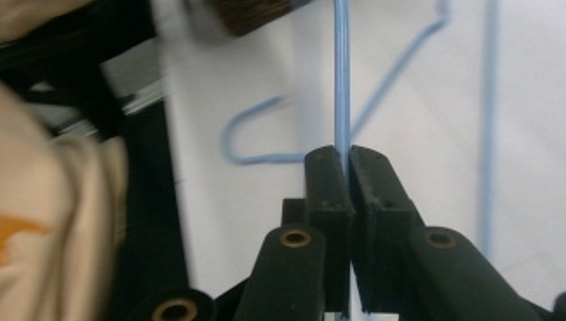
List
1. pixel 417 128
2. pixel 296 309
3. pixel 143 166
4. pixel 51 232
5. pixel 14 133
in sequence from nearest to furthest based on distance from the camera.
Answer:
pixel 296 309
pixel 417 128
pixel 51 232
pixel 14 133
pixel 143 166

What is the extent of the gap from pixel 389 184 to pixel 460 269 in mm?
27

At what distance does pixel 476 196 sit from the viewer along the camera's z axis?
0.220 m

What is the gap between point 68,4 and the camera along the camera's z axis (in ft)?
1.255

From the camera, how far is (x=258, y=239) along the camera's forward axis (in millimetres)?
260

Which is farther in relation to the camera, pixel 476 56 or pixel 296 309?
pixel 476 56

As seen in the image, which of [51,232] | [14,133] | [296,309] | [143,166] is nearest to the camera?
[296,309]

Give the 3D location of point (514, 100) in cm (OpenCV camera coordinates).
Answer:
(15.4, -4.0, 24.1)

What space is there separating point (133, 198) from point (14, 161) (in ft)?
0.345

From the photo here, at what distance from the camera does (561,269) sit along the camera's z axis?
18.6 cm

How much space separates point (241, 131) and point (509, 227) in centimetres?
20.5

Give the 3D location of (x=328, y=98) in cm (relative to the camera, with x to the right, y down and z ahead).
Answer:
(3.6, -4.9, 29.9)

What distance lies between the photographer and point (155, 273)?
337 millimetres

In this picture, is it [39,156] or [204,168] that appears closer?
[204,168]

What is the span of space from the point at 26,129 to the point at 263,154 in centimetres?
23.7

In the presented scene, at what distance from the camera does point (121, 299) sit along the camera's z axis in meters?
0.339

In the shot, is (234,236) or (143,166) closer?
(234,236)

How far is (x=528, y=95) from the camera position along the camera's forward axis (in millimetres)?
240

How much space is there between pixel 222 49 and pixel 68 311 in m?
0.263

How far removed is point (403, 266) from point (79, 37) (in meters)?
0.452

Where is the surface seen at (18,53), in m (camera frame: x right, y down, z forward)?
(-0.279, -0.113, 0.416)

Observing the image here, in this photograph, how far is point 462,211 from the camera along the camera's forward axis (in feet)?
0.718

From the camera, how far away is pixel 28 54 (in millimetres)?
421
